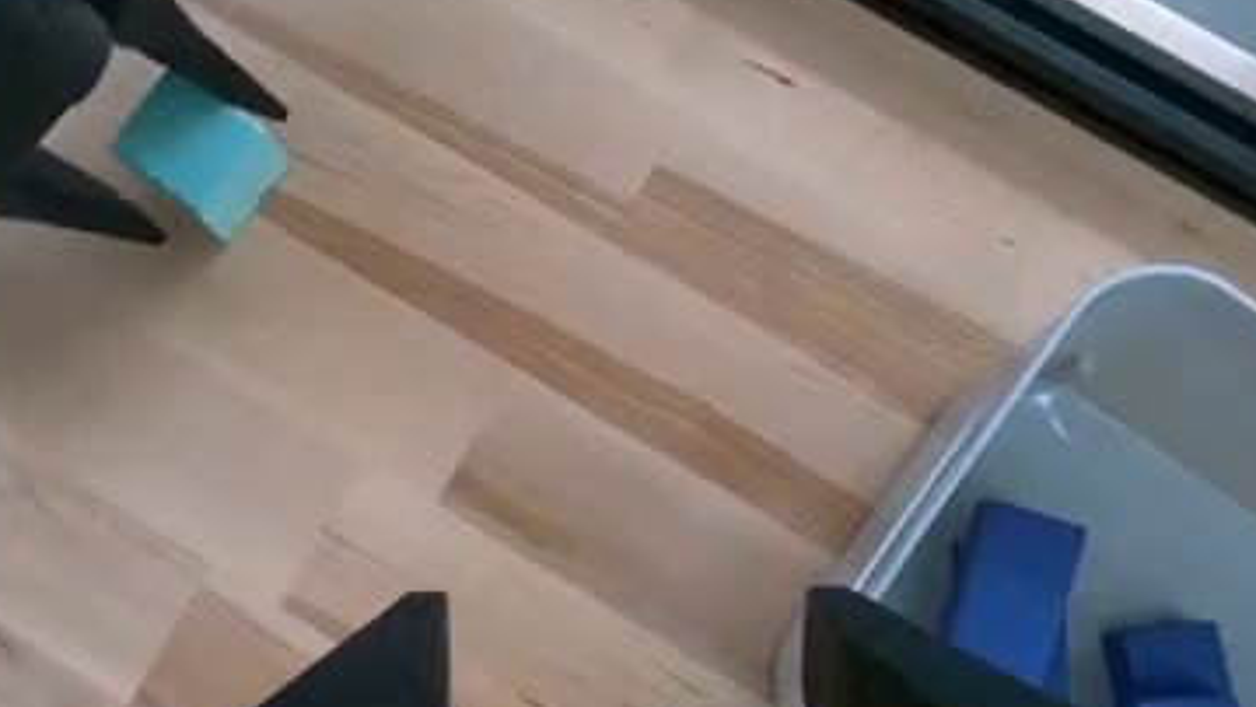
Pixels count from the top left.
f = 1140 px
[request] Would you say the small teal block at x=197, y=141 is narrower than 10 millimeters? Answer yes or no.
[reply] No.
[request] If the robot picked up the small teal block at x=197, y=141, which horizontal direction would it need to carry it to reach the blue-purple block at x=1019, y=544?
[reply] Right.
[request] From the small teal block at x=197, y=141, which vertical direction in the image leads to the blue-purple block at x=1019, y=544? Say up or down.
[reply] Down.
